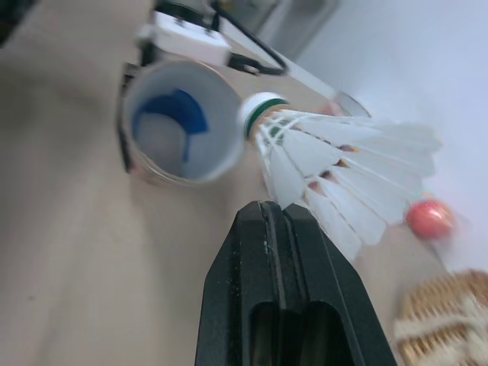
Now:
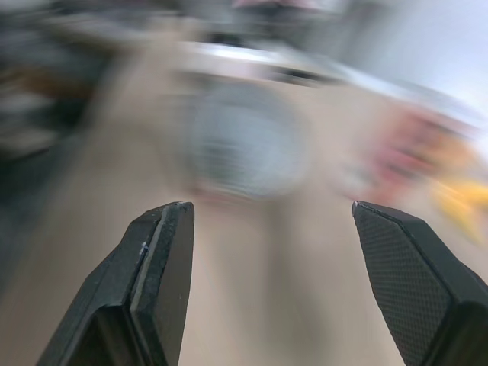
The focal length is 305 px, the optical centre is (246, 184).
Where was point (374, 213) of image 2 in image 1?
on the gripper
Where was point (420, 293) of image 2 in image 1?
on the gripper
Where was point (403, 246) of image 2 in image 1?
on the gripper
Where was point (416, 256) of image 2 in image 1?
on the gripper
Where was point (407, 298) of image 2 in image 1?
on the gripper
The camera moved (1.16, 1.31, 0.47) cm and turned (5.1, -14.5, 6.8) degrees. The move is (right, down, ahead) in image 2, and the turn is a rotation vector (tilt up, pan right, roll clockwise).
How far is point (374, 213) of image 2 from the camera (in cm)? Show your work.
Match in image 1: it moves with the camera, so can't triangulate
Depth by eye ≈ 9.0 cm
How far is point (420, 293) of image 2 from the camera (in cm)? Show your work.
Match in image 1: it moves with the camera, so can't triangulate
Depth by eye ≈ 6.5 cm
